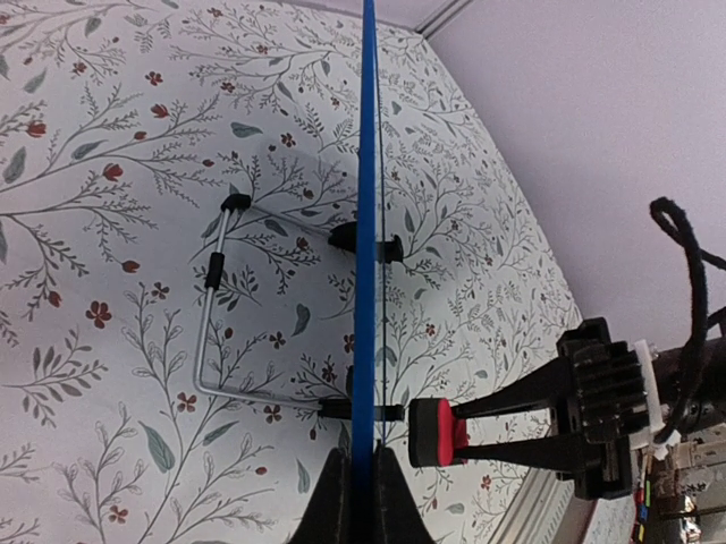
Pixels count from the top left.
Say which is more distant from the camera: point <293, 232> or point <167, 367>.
point <293, 232>
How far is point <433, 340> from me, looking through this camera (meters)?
0.386
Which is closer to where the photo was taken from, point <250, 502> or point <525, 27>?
point <250, 502>
